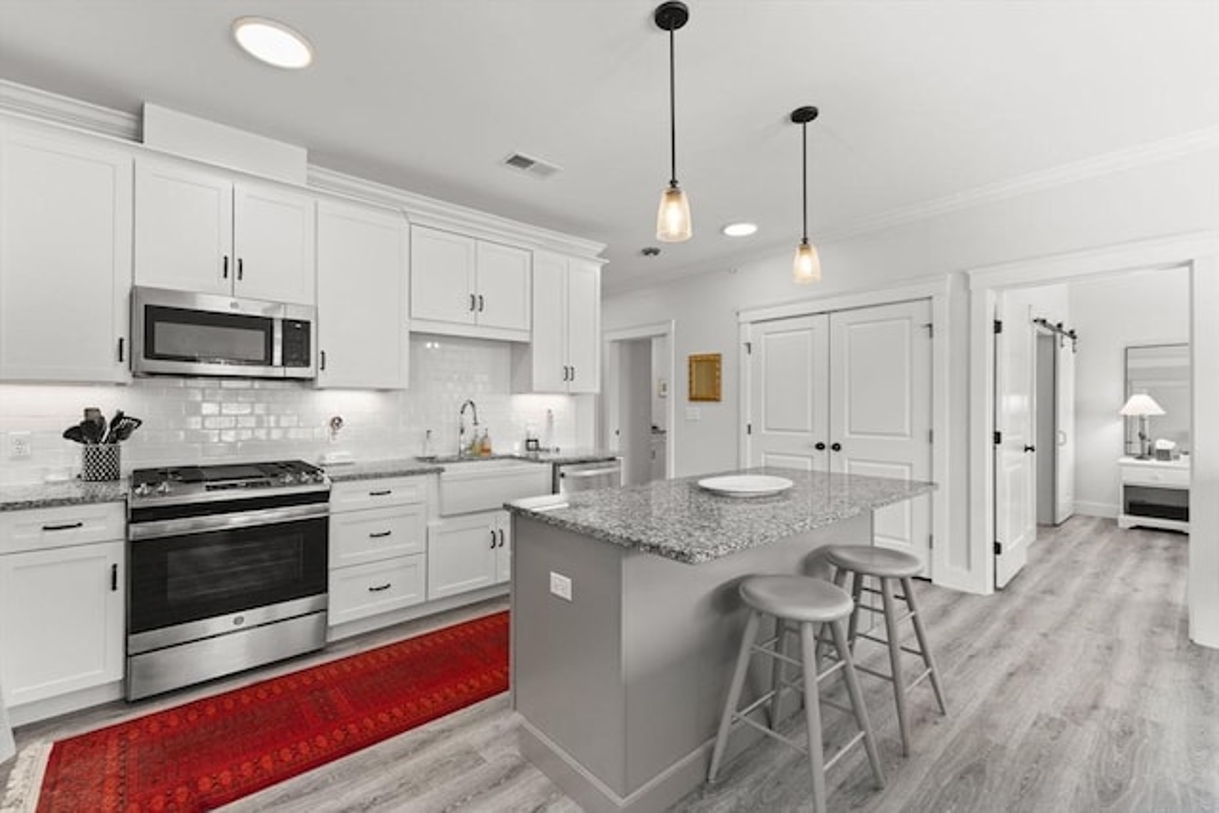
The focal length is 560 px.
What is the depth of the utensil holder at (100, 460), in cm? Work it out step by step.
Edge pixels: (80, 462), (121, 462)
Actual size ≈ 19.3 cm
Size in pixels = 121 - 80 = 41 px
Depth = focal length * actual size / size in pixels = 560 * 19.3 / 41 = 263.6 cm
